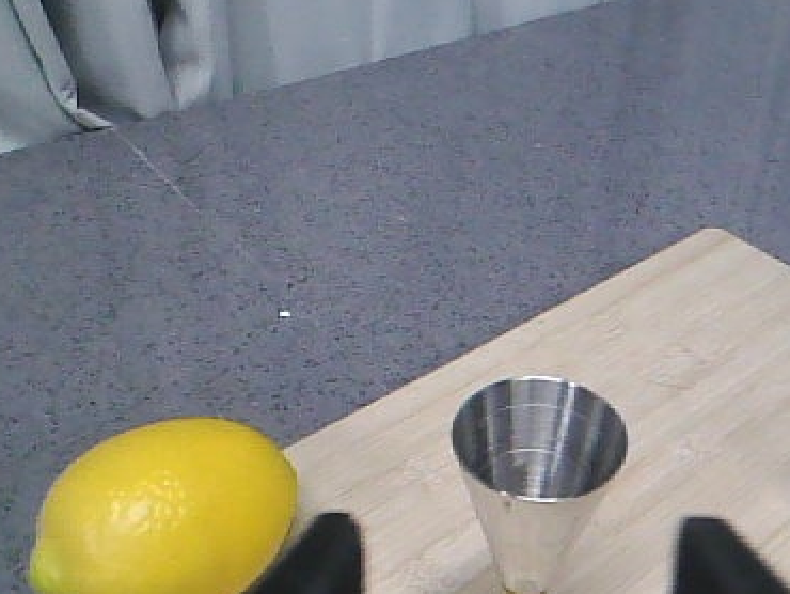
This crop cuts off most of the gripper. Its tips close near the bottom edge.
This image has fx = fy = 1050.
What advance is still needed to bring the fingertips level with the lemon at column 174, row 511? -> 184 millimetres
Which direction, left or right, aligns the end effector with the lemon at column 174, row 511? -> Left
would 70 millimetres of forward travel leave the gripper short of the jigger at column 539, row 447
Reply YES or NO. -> YES
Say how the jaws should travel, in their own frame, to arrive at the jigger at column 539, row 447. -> Right 7 millimetres; down 73 millimetres; forward 163 millimetres
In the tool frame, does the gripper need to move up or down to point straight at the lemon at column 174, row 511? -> Down
